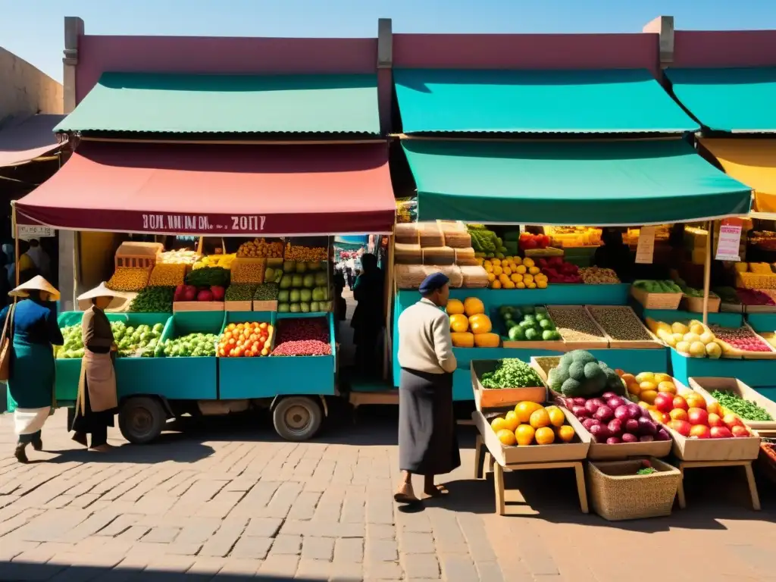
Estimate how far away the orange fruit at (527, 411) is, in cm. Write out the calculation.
Endpoints: (539, 403), (520, 422)
Real size: about 22.7 cm
Apparent size = sqrt((539 - 520)^2 + (422 - 403)^2) = 27 px
Focal length: about 590 px
Distance = focal length * real size / apparent size = 590 * 22.7 / 27 = 496.0 cm
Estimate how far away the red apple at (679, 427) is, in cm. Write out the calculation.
Endpoints: (668, 423), (689, 435)
Real size: about 21.8 cm
Apparent size = sqrt((689 - 668)^2 + (435 - 423)^2) = 24 px
Distance = focal length * real size / apparent size = 590 * 21.8 / 24 = 535.9 cm
